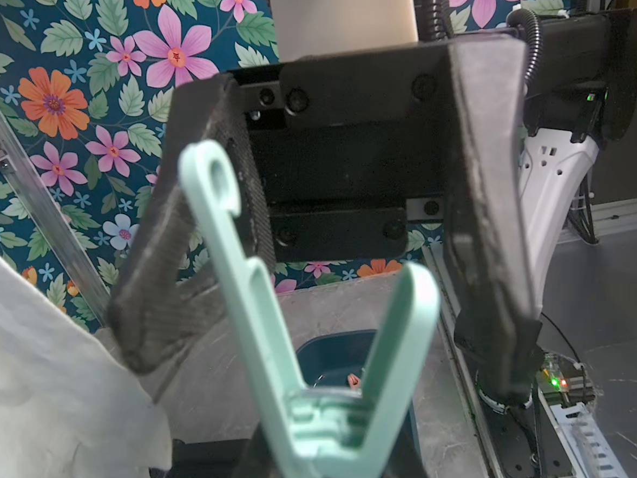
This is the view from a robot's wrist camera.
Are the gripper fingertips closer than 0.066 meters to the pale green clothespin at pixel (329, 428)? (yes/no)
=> Yes
